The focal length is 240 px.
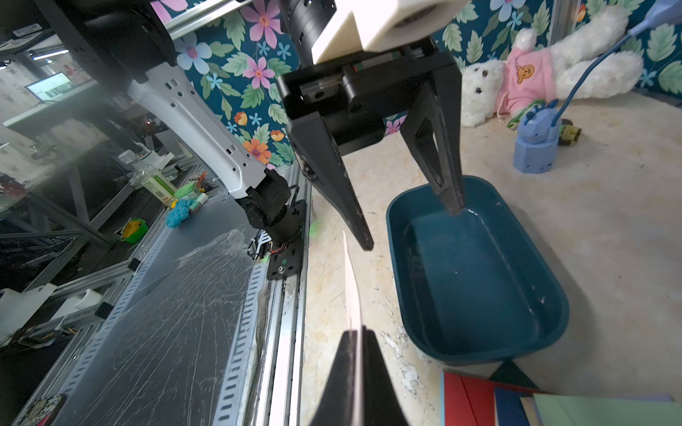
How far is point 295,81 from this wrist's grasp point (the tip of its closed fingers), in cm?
12.3

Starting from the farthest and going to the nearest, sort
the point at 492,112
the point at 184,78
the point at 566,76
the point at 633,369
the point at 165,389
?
the point at 492,112
the point at 566,76
the point at 165,389
the point at 184,78
the point at 633,369

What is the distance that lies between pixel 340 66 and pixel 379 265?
0.331 metres

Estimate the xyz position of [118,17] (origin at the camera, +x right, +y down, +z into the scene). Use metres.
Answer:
(-0.266, -0.203, 0.273)

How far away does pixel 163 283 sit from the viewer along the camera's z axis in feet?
1.910

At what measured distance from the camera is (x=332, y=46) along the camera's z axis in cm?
12.4

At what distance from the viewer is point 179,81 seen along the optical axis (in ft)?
1.066

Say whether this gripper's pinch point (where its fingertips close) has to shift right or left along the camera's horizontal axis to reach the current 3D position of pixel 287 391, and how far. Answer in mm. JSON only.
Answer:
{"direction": "left", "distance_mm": 86}

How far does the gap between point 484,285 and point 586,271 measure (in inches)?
4.75

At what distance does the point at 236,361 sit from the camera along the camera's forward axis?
14.99 inches

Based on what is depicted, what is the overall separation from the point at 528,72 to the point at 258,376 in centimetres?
71.3

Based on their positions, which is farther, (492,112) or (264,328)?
(492,112)

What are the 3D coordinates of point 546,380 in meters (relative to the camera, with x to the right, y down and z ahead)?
(0.205, 0.168, 0.249)

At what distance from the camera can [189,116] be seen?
33.1 cm

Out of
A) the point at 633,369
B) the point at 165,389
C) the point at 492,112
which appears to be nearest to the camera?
the point at 633,369

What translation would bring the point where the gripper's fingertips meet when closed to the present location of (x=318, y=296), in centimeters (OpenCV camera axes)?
(-5.6, 9.3, 31.9)

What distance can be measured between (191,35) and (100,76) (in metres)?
0.366

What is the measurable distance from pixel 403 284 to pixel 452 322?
7.5cm

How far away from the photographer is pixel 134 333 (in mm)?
501

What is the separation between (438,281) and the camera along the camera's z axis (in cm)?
35.6

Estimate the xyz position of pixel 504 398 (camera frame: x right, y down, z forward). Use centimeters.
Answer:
(15.3, 17.7, 23.7)

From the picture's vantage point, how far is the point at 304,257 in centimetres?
48.7

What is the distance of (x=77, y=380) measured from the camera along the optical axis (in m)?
0.467

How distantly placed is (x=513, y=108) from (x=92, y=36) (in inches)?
26.83

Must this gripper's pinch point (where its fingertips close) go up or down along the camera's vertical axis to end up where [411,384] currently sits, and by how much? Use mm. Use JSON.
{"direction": "down", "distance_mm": 147}

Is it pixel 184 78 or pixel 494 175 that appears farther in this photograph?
pixel 494 175

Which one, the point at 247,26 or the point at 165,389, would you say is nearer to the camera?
the point at 165,389
